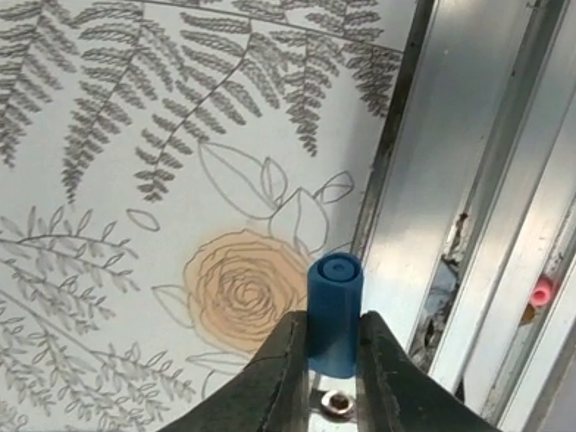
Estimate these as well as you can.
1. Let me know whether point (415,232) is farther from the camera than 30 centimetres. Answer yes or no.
no
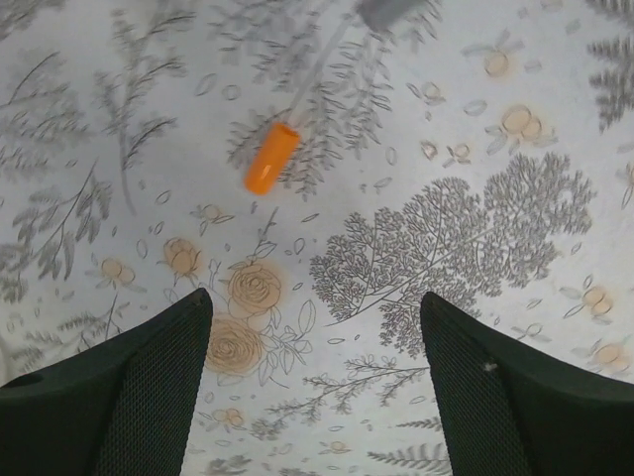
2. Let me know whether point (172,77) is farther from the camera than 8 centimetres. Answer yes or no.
yes
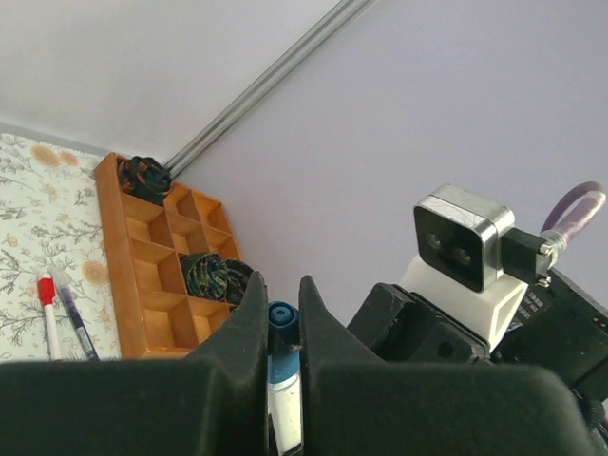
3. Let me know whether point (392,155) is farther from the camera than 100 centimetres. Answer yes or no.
no
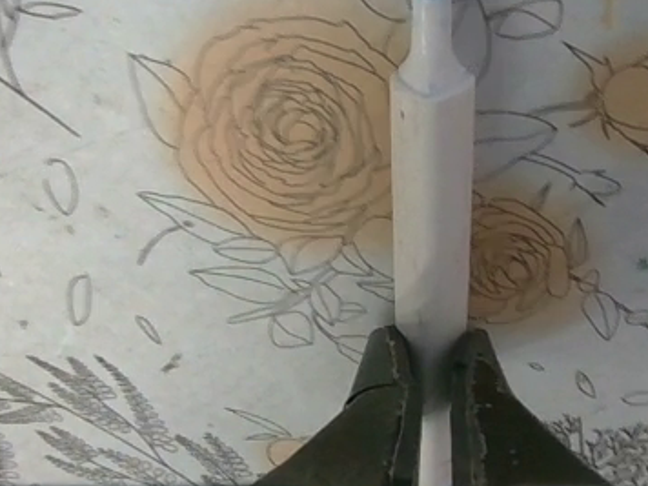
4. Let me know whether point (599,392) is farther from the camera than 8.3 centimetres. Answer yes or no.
yes
